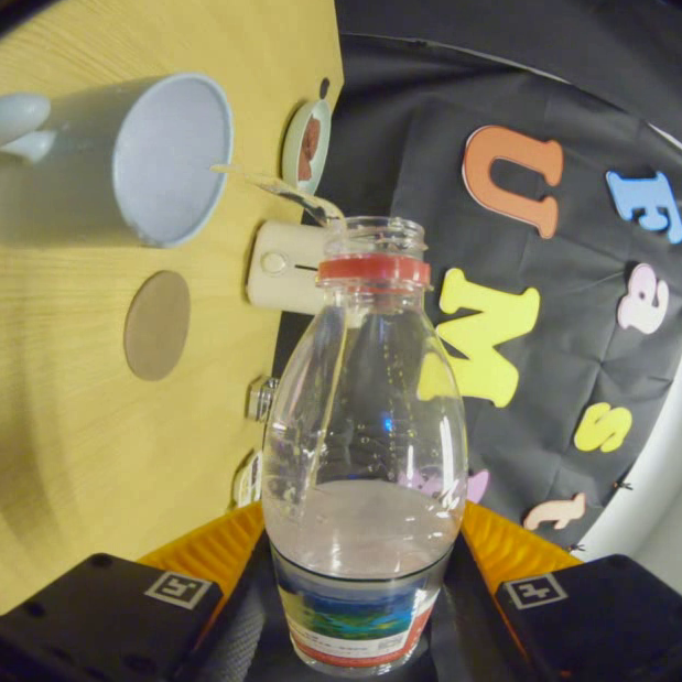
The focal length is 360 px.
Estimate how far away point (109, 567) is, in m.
0.060
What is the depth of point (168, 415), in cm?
33.5
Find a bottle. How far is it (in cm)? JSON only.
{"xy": [367, 435], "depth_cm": 8.7}
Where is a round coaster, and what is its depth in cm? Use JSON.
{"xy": [157, 320], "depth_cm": 28.3}
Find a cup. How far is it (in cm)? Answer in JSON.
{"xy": [93, 176], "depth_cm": 7.7}
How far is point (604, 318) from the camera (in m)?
0.898
